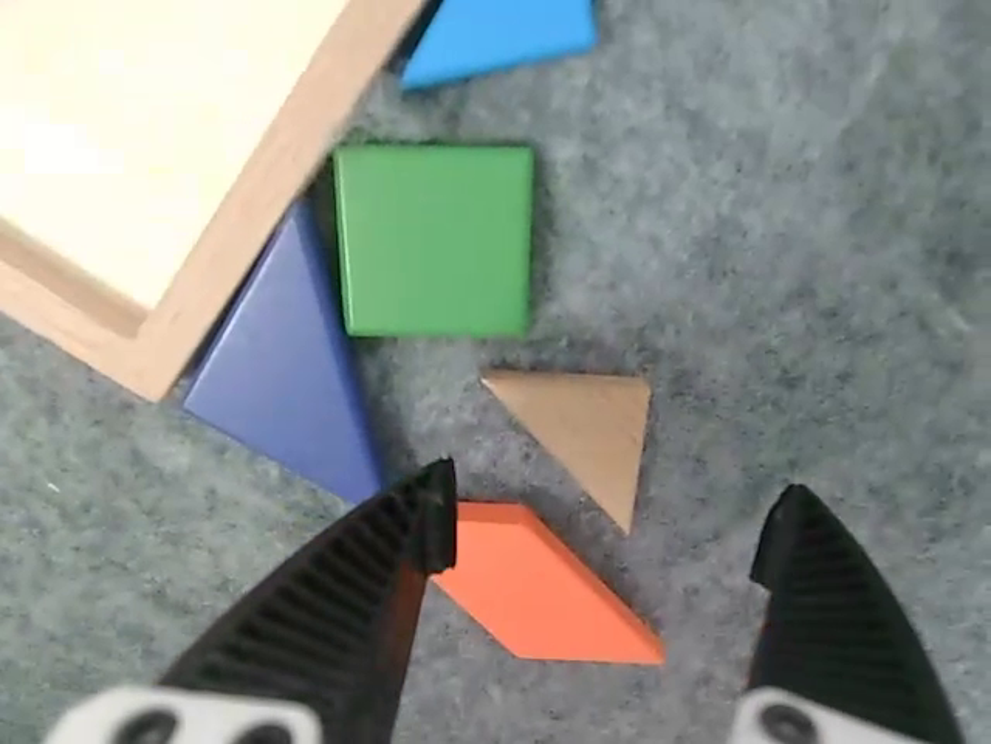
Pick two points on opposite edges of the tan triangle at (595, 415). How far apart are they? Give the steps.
Actual size ≈ 2.5 cm
Endpoints: (552, 456), (638, 375)
Size in the image = √((638 - 552)² + (456 - 375)²) = 118 px
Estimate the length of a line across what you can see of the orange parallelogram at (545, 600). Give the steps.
Actual size ≈ 2.7 cm
Endpoints: (503, 646), (581, 562)
Size in the image = √((581 - 503)² + (646 - 562)²) = 115 px
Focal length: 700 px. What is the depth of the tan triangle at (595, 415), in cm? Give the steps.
Depth = focal length × actual size / size in the image = 700 × 2.5 / 118 = 14.8 cm
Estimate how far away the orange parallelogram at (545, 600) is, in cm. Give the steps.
Depth = focal length × actual size / size in the image = 700 × 2.7 / 115 = 16.4 cm
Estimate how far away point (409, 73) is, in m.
0.121
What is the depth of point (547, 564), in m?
0.153
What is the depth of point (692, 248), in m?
0.137
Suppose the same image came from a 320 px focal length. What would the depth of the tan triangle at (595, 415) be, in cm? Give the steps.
Depth = focal length × actual size / size in the image = 320 × 2.5 / 118 = 6.8 cm
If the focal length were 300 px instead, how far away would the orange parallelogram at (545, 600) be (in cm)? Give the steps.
Depth = focal length × actual size / size in the image = 300 × 2.7 / 115 = 7.0 cm
